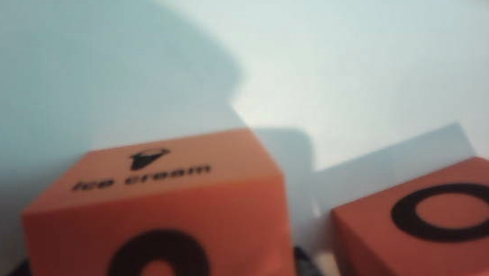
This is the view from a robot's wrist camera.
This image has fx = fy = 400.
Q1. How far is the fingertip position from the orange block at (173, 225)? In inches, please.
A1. 0.9 in

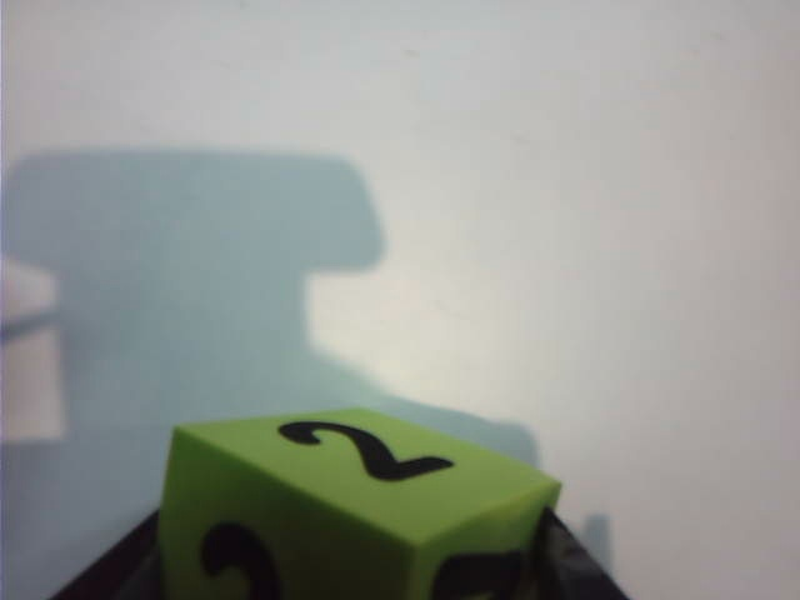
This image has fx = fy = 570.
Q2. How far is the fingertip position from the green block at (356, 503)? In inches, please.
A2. 1.1 in

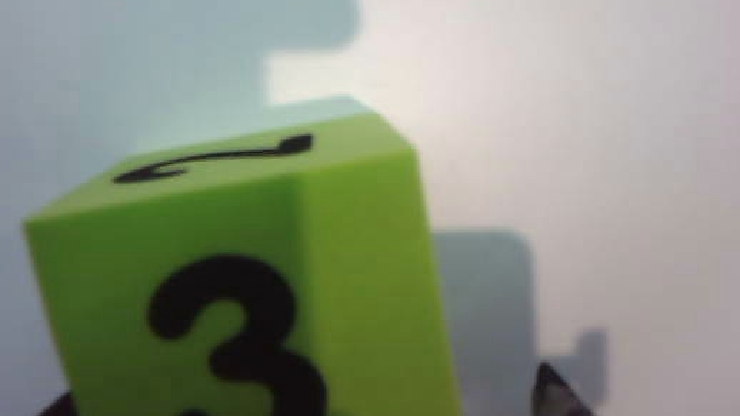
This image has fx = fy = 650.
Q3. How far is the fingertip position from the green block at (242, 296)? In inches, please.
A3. 1.0 in

